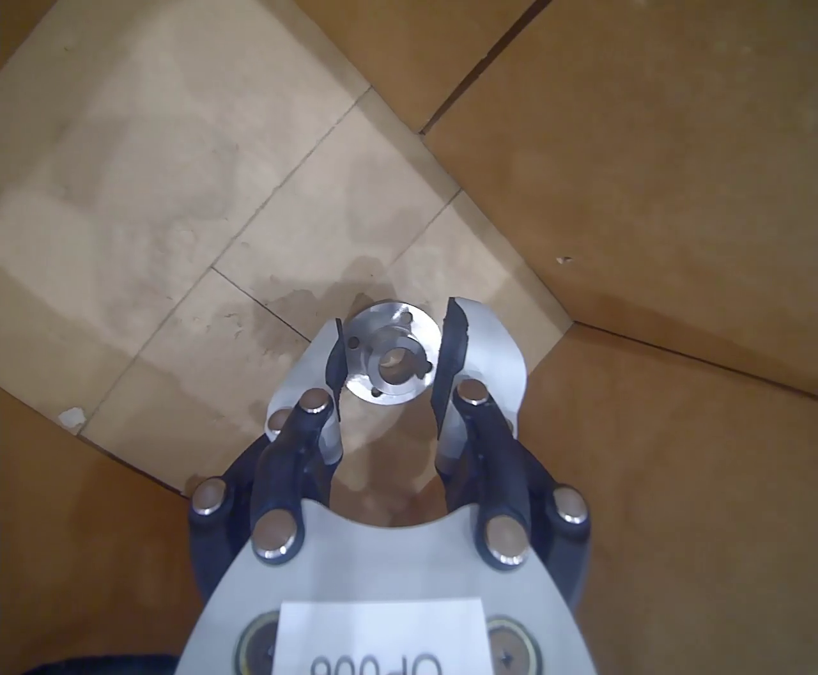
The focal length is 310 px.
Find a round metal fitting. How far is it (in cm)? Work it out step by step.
Location: (393, 341)
Opposite edges: (392, 301), (392, 404)
Apparent span = 404 - 301 = 103 px
Physical span ≈ 5.6 cm
Depth = focal length × physical span / apparent span = 310 × 5.6 / 103 = 16.9 cm
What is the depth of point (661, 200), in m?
0.077
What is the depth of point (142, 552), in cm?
12.5
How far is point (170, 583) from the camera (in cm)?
12.3
